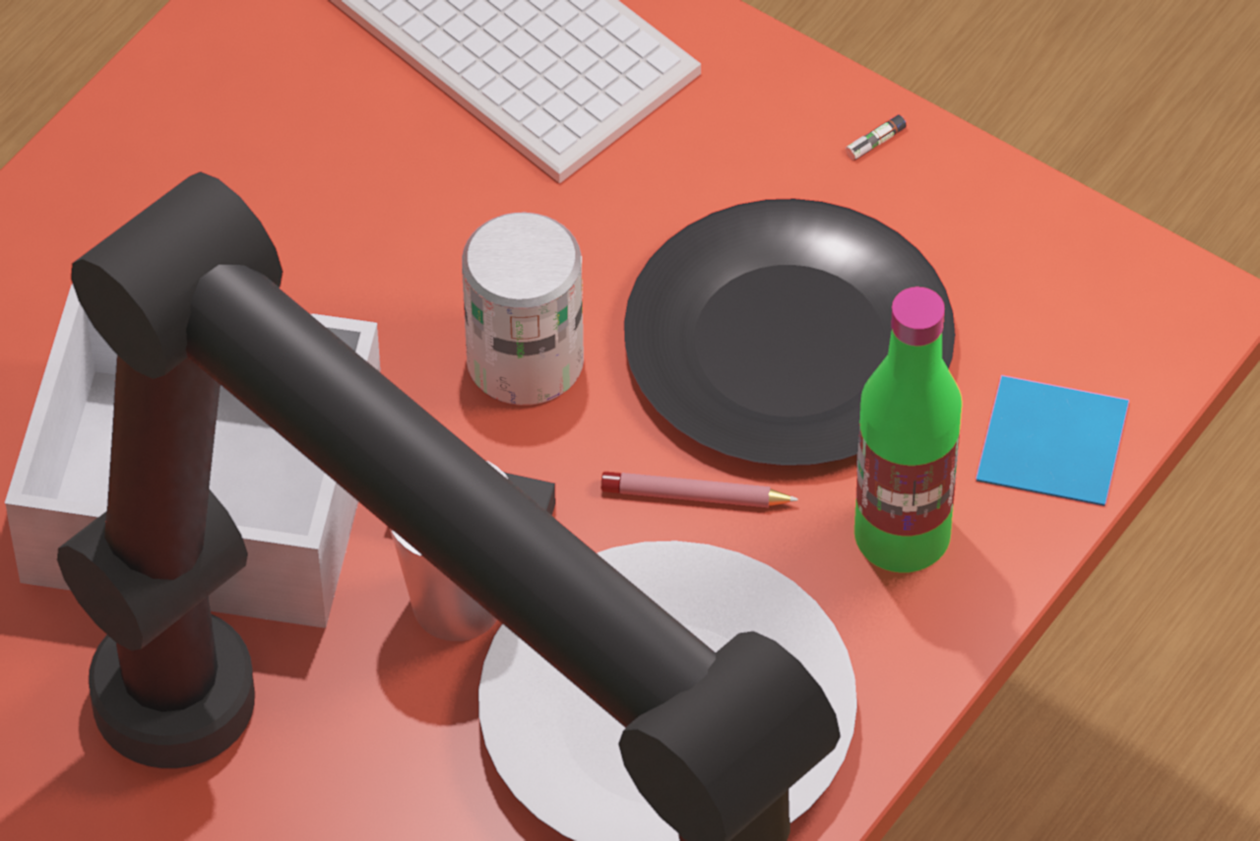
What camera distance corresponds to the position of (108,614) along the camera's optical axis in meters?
2.833

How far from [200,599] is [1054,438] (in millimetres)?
572

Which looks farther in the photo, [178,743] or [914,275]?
[914,275]

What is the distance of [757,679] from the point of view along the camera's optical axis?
2.411 meters

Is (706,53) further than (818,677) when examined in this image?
Yes

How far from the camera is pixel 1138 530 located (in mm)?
3981

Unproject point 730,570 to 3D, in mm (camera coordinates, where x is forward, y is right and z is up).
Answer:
(3004, 61, -91)

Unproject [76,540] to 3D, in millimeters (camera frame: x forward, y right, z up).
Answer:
(2817, -316, -68)

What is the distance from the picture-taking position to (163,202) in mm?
2544

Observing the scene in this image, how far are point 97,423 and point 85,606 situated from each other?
0.256m

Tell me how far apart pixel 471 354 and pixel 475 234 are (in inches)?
3.38

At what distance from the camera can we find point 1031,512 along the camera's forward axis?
10.008 feet

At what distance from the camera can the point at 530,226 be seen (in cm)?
304.3

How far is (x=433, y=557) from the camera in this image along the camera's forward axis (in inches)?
97.46

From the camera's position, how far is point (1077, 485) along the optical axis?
10.035ft

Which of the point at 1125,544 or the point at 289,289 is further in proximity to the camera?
the point at 1125,544

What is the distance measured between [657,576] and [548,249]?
0.213 m
